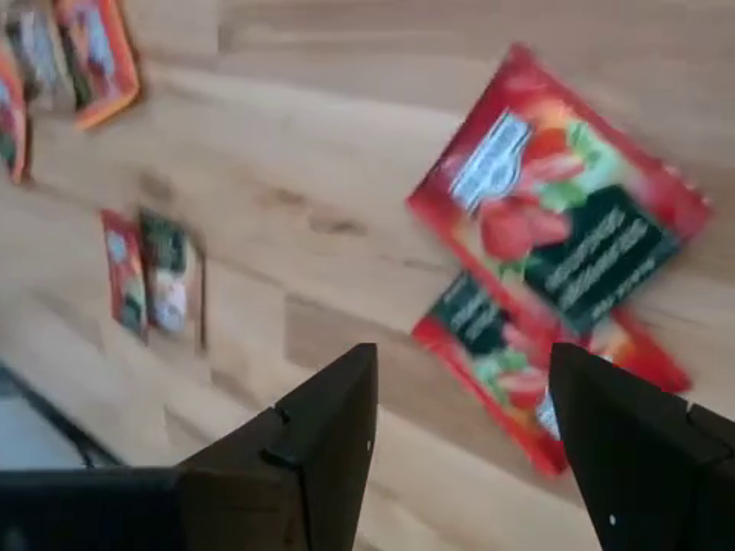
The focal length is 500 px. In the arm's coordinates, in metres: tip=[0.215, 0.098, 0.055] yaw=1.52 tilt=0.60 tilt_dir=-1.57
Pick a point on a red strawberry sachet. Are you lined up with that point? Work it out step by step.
Red strawberry sachet: pixel (561, 211)
Spot straight below the gripper: (566, 275)
Gap right in the picture ≈ -0.004 m
Gap up in the picture ≈ 0.020 m
Picture right, in the arm's axes = (cos(yaw), sin(yaw)) = (cos(1.52), sin(1.52)) = (0.051, 0.999)
Picture up, in the arm's axes = (-sin(yaw), cos(yaw)) = (-0.999, 0.051)
Move = gap right · picture right + gap up · picture up = -0.004 · (0.051, 0.999) + 0.020 · (-0.999, 0.051) = (-0.020, -0.003) m
Goal = tip + move = (0.215, 0.098) + (-0.020, -0.003) = (0.195, 0.095) m
Distance to move = √((-0.020)² + (-0.003)²) = 0.02022 m
Lined up (within 0.02 m)? 0.02022 ≥ 0.02, so no
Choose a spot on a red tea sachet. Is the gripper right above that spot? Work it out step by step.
Red tea sachet: pixel (121, 236)
Spot straight below the gripper: (566, 275)
Gap right in the picture ≈ -0.266 m
Gap up in the picture ≈ -0.033 m (as if seen from straight overhead; perspective puts the point's pixel above the landing spot)
Picture right, in the arm's axes = (cos(yaw), sin(yaw)) = (cos(1.52), sin(1.52)) = (0.051, 0.999)
Picture up, in the arm's axes = (-sin(yaw), cos(yaw)) = (-0.999, 0.051)
Move = gap right · picture right + gap up · picture up = -0.266 · (0.051, 0.999) + (-0.033) · (-0.999, 0.051) = (0.019, -0.267) m
Goal = tip + move = (0.215, 0.098) + (0.019, -0.267) = (0.234, -0.169) m
Distance to move = √(0.019² + (-0.267)²) = 0.268 m
Lined up (within 0.02 m)? 0.268 ≥ 0.02, so no
